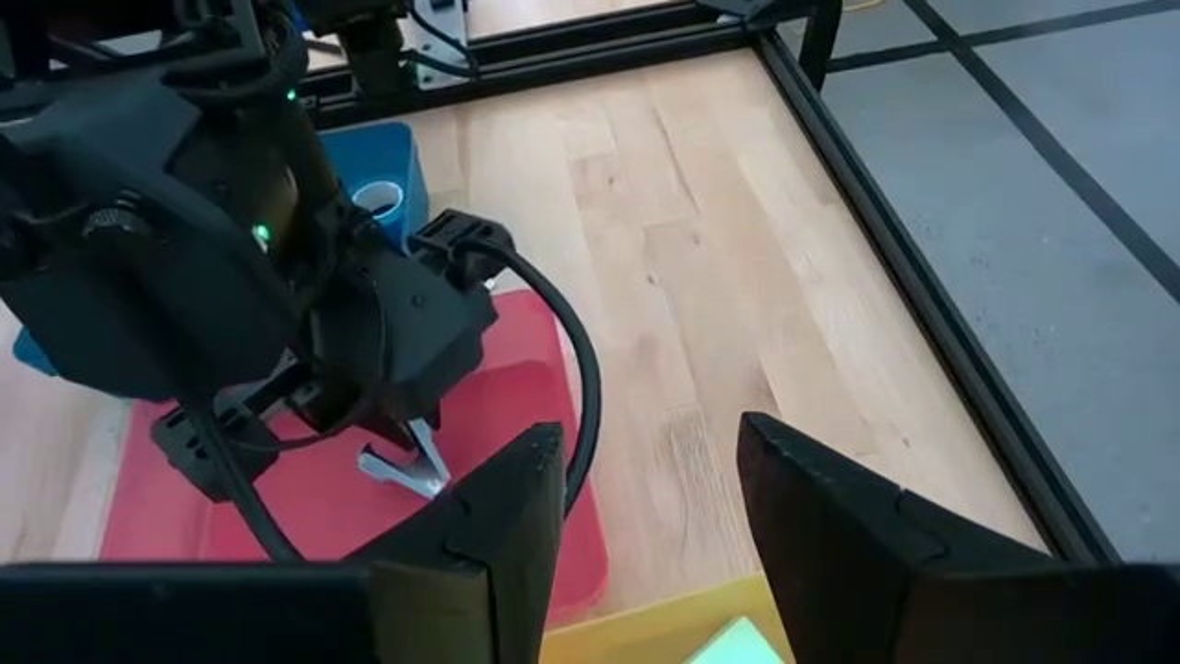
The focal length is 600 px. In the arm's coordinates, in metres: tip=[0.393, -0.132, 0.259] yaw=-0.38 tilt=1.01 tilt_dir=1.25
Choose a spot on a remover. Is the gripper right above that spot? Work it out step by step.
Remover: at (410, 467)
Spot straight below the gripper: (657, 659)
Gap right in the picture: about -0.143 m
Gap up in the picture: about 0.101 m
Picture right, in the arm's axes = (cos(yaw), sin(yaw)) = (cos(-0.38), sin(-0.38)) = (0.929, -0.371)
Picture up, in the arm's axes = (-sin(yaw), cos(yaw)) = (0.371, 0.929)
Move = gap right * picture right + gap up * picture up = -0.143 * (0.929, -0.371) + 0.101 * (0.371, 0.929) = (-0.095, 0.147) m
New position = tip + move = (0.393, -0.132) + (-0.095, 0.147) = (0.298, 0.015) m
Length of the move = sqrt((-0.095)^2 + 0.147^2) = 0.175 m
Lined up (within 0.02 m)? 0.175 >= 0.02, so no
